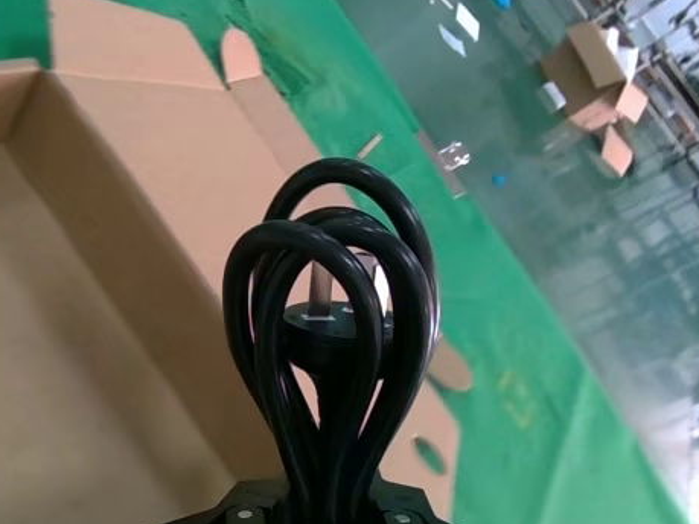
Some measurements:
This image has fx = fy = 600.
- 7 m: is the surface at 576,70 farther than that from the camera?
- No.
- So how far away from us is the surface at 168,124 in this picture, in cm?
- 30.1 cm.
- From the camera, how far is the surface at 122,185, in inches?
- 9.7 in.
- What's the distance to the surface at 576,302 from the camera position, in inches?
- 113.9 in.
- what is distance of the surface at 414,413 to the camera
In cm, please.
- 36.0 cm.
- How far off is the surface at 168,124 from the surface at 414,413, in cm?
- 21.7 cm.
